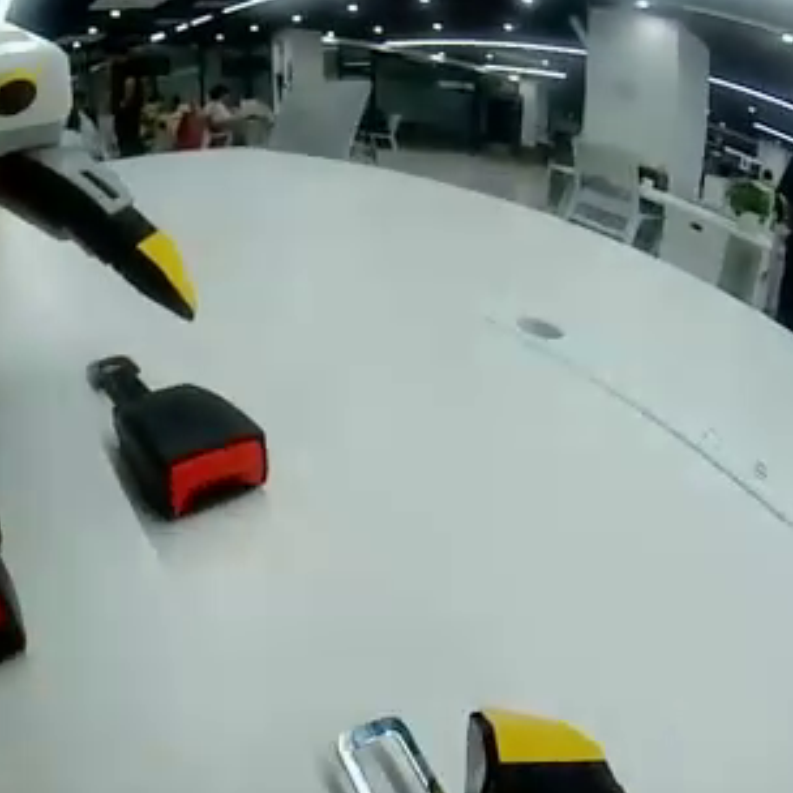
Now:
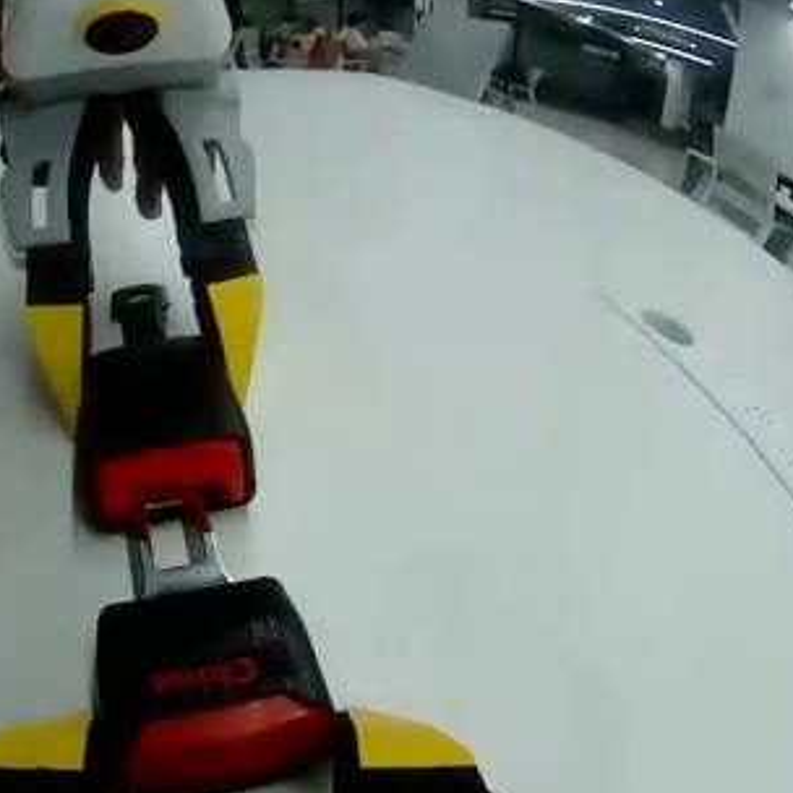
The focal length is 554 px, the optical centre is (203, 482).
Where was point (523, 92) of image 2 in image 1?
[384, 139]
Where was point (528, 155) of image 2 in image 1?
[399, 205]
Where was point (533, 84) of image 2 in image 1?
[393, 130]
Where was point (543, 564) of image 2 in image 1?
[474, 501]
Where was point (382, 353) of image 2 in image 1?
[319, 387]
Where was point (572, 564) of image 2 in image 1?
[495, 498]
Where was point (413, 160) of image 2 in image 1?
[302, 228]
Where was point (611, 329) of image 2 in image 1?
[491, 339]
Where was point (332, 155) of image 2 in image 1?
[232, 233]
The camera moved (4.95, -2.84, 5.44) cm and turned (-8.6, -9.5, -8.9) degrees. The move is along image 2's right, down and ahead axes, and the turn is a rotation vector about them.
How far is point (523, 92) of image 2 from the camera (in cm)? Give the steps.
Match in image 1: (384, 139)
Lens distortion: too large to triangulate
Depth ~ 340.9 cm
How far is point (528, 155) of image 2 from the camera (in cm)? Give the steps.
Match in image 1: (399, 205)
Lens distortion: too large to triangulate
Depth ~ 57.1 cm
